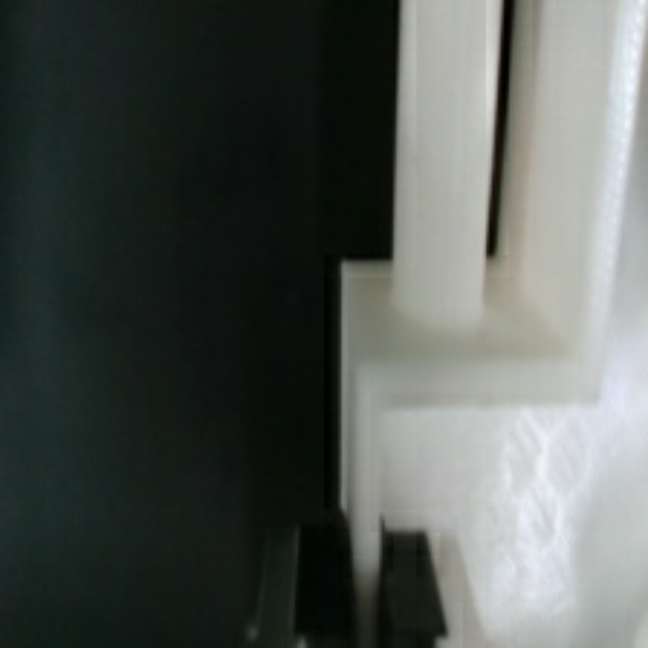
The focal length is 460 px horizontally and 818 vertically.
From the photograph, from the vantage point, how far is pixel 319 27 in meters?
0.084

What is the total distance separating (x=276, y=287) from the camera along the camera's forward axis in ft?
0.306

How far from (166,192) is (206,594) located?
5.3cm

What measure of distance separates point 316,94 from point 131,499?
0.064 metres

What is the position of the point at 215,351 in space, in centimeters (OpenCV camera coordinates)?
(-2.4, 0.4, 9.5)

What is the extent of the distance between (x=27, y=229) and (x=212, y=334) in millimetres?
37

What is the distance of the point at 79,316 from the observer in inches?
3.65

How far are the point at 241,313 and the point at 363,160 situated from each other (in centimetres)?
3.0

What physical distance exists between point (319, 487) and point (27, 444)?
0.206 feet

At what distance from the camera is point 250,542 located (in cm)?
10.5

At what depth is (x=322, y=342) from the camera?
9.6cm

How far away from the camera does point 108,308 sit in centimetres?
9.3

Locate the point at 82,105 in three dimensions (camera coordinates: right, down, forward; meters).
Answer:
(-0.046, -0.022, 0.085)

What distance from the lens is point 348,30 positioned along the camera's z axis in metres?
0.085

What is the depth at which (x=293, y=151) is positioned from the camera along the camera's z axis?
88 millimetres

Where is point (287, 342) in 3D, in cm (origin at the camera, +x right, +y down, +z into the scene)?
(-0.9, 0.3, 9.6)

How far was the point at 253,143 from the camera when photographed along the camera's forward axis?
88 millimetres
